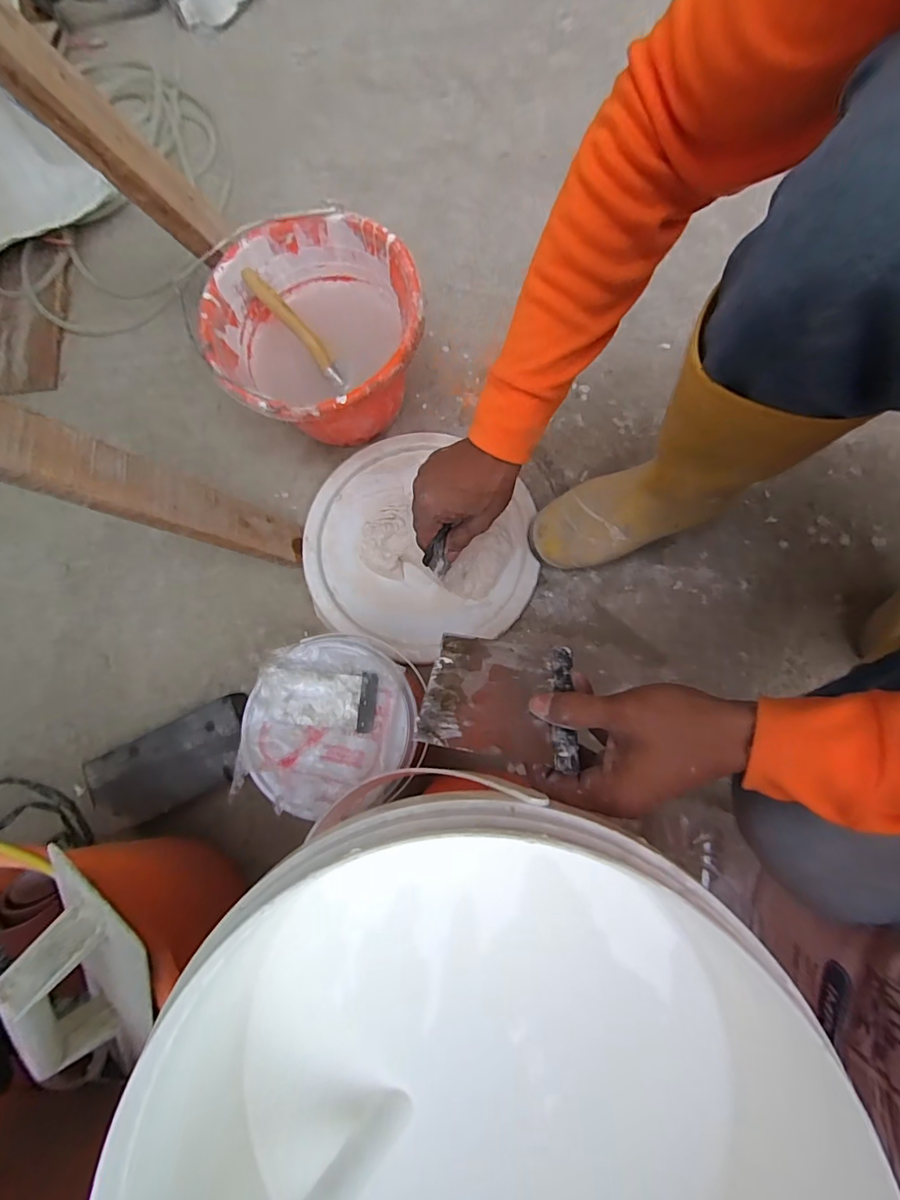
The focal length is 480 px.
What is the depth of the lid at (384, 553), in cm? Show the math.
Edges: (301, 562), (538, 562)
Real size ≈ 29.9 cm
Size in pixels = 538 − 301 = 237 px
Distance from the camera = focal length × real size ÷ size in pixels = 480 × 29.9 ÷ 237 = 60.6 cm
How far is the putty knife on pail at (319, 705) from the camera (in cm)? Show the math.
Edges: (261, 692), (377, 700)
Real size ≈ 10.5 cm
Size in pixels = √((377 − 261)² + (700 − 692)²) = 116 px
Distance from the camera = focal length × real size ÷ size in pixels = 480 × 10.5 ÷ 116 = 43.4 cm
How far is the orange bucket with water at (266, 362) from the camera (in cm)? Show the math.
Edges: (331, 207), (331, 446)
Real size ≈ 28.6 cm
Size in pixels = 446 − 207 = 239 px
Distance from the camera = focal length × real size ÷ size in pixels = 480 × 28.6 ÷ 239 = 57.4 cm
